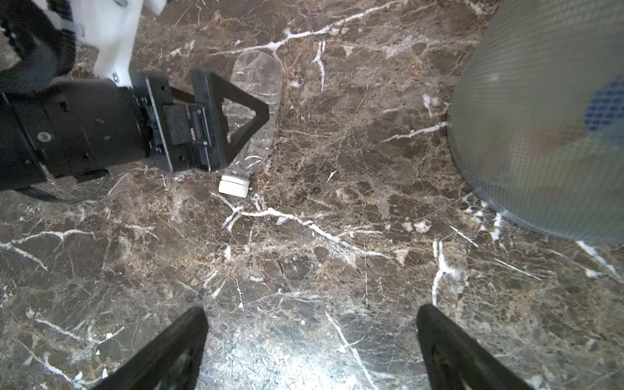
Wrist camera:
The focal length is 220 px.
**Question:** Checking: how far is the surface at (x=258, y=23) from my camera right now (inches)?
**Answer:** 12.4 in, roughly.

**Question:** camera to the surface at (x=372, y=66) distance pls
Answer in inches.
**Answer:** Roughly 10.7 in from the viewpoint.

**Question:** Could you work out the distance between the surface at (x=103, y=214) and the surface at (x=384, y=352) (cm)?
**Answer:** Looks like 39.6 cm.

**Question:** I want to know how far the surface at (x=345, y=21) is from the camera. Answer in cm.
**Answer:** 29.0 cm, roughly.

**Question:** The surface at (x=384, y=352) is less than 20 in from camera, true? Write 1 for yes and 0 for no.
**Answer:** 1

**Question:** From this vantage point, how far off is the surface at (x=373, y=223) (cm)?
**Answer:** It's roughly 23.8 cm from the lens.

